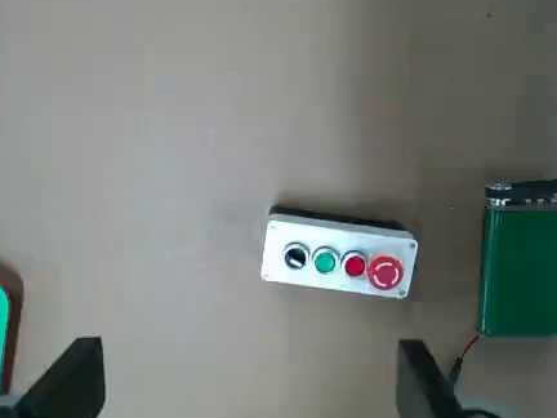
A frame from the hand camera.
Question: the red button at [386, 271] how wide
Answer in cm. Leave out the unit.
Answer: 3.8

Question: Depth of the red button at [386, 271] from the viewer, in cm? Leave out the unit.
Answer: 54.4

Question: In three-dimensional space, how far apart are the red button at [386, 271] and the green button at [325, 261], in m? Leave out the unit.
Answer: 0.066

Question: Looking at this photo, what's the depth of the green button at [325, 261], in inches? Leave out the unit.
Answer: 21.8

